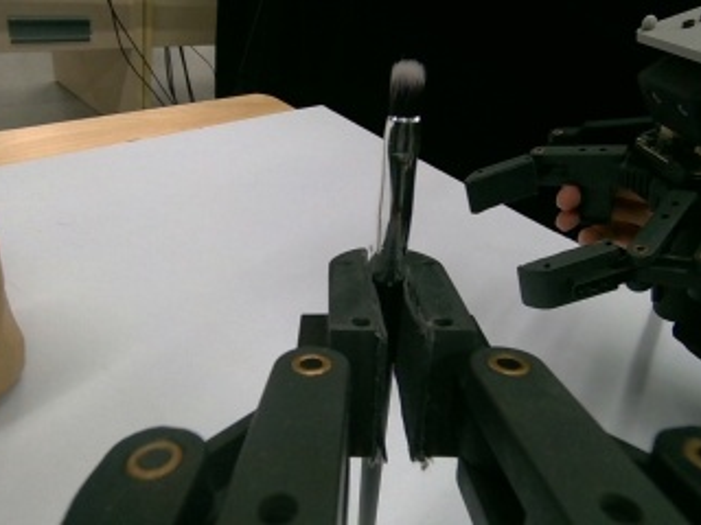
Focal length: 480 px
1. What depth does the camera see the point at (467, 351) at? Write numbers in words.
Eight centimetres.
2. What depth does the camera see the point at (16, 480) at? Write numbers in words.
Nineteen centimetres.
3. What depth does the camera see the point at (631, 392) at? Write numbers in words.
Thirty-four centimetres.
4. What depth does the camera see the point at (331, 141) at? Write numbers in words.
Fifty-six centimetres.
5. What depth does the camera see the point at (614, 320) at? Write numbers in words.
Forty centimetres.
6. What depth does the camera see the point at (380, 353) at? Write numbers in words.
Eight centimetres.
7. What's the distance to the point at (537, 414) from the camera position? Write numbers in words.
Six centimetres.
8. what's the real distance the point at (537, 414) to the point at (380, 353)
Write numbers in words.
Three centimetres.
